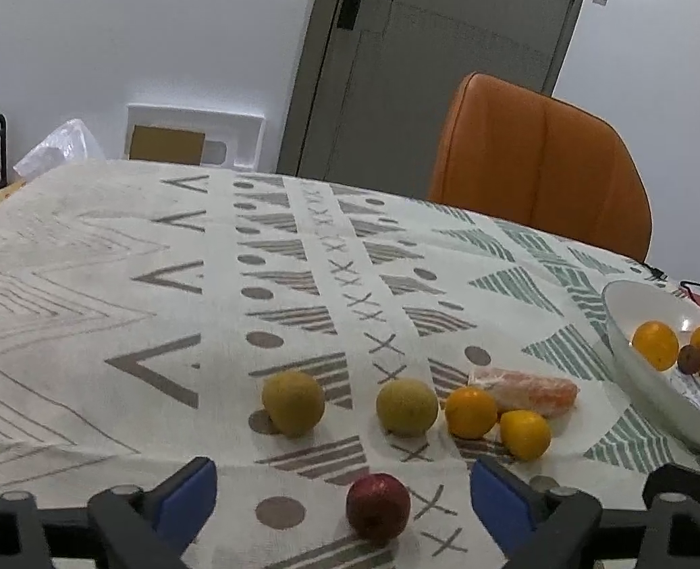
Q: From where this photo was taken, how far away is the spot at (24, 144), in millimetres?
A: 1449
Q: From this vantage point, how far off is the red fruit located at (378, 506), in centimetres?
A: 16.5
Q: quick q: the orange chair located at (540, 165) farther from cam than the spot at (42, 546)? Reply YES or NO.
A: YES
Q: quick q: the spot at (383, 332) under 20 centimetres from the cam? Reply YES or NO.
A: NO
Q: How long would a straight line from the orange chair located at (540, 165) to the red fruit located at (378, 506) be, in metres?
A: 0.780
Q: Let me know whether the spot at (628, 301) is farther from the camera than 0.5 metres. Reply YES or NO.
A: NO
